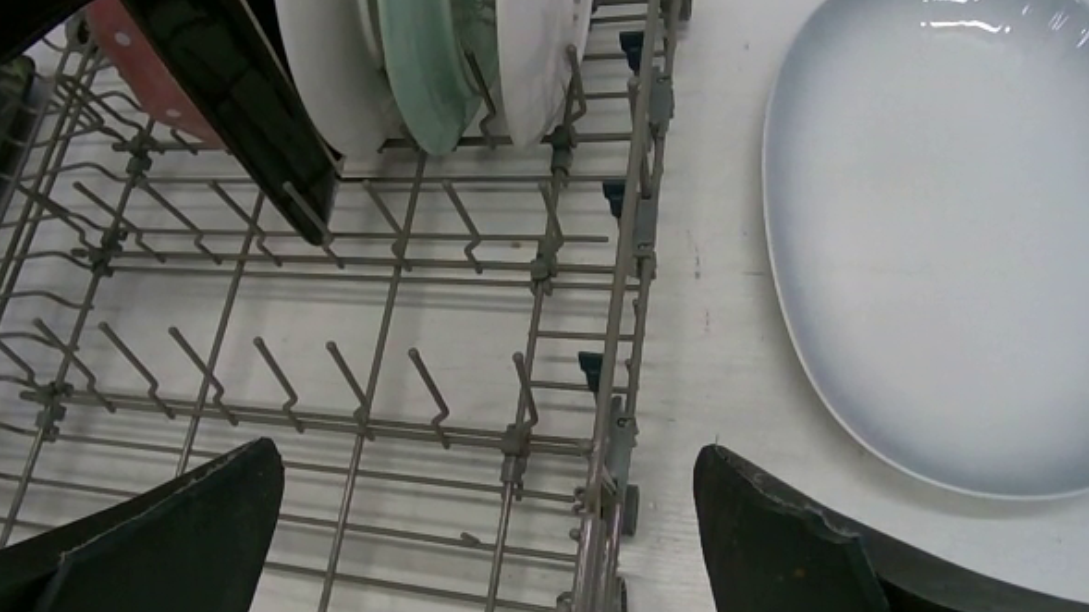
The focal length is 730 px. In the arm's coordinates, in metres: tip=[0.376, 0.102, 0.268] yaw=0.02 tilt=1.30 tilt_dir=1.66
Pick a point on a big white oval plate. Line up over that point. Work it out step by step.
Big white oval plate: pixel (942, 204)
Where the gripper would land: (576, 553)
Error right in the image ≈ 0.189 m
Error up in the image ≈ 0.202 m
Image right, in the arm's axes = (cos(yaw), sin(yaw)) = (cos(0.02), sin(0.02)) = (1.000, 0.020)
Image up, in the arm's axes = (-sin(yaw), cos(yaw)) = (-0.020, 1.000)
Move = error right × image right + error up × image up = 0.189 × (1.000, 0.020) + 0.202 × (-0.020, 1.000) = (0.185, 0.206) m
Goal = tip + move = (0.376, 0.102) + (0.185, 0.206) = (0.561, 0.308) m
Distance to move = √(0.185² + 0.206²) = 0.277 m
Lined up before moving (within 0.02 m)? 0.277 ≥ 0.02, so no
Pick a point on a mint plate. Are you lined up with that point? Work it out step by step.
Mint plate: pixel (424, 19)
Where the gripper would land: (576, 553)
Error right in the image ≈ -0.055 m
Error up in the image ≈ 0.226 m
Image right, in the arm's axes = (cos(yaw), sin(yaw)) = (cos(0.02), sin(0.02)) = (1.000, 0.020)
Image up, in the arm's axes = (-sin(yaw), cos(yaw)) = (-0.020, 1.000)
Move = error right × image right + error up × image up = -0.055 × (1.000, 0.020) + 0.226 × (-0.020, 1.000) = (-0.060, 0.225) m
Goal = tip + move = (0.376, 0.102) + (-0.060, 0.225) = (0.316, 0.327) m
Distance to move = √((-0.060)² + 0.225²) = 0.233 m
Lined up (within 0.02 m)? 0.233 ≥ 0.02, so no
